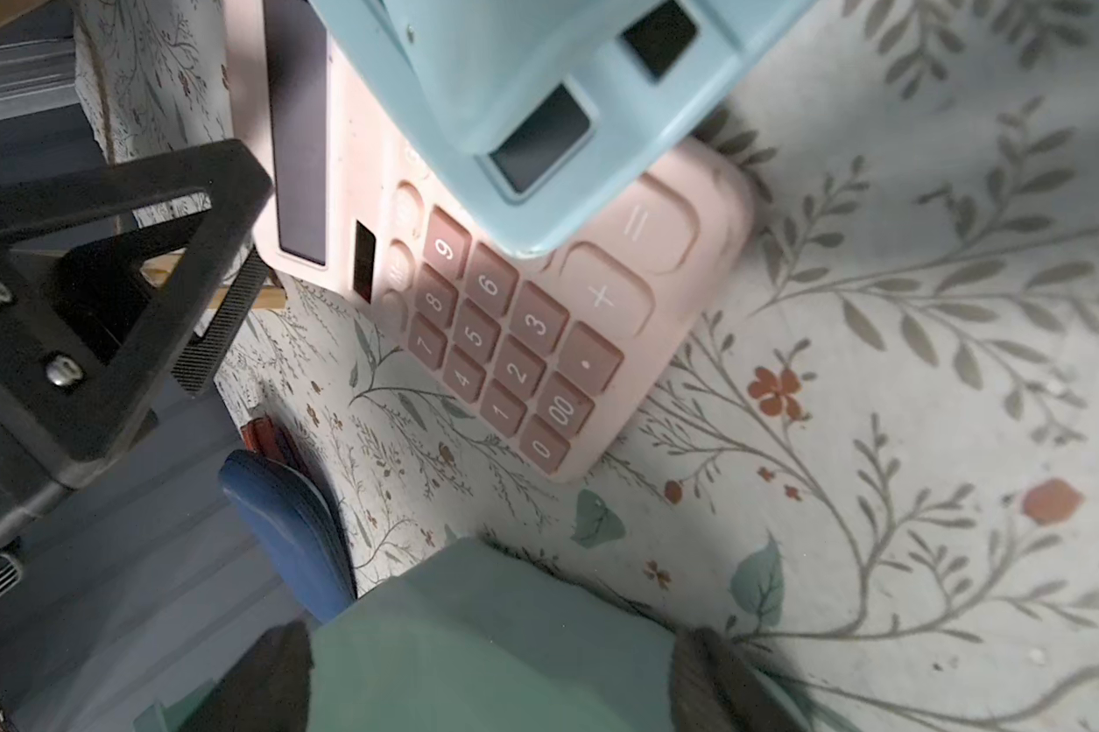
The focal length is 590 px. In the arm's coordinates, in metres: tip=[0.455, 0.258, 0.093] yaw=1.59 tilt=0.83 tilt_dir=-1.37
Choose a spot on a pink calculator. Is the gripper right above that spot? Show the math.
Pink calculator: at (547, 338)
Where the gripper would land: (752, 409)
Error right in the image ≈ -0.048 m
Error up in the image ≈ 0.004 m
Image right, in the arm's axes = (cos(yaw), sin(yaw)) = (cos(1.59), sin(1.59)) = (-0.019, 1.000)
Image up, in the arm's axes = (-sin(yaw), cos(yaw)) = (-1.000, -0.019)
Move = error right × image right + error up × image up = -0.048 × (-0.019, 1.000) + 0.004 × (-1.000, -0.019) = (-0.003, -0.048) m
New position = tip + move = (0.455, 0.258) + (-0.003, -0.048) = (0.452, 0.210) m
Length of the move = √((-0.003)² + (-0.048)²) = 0.048 m
Lined up (within 0.02 m)? 0.048 ≥ 0.02, so no
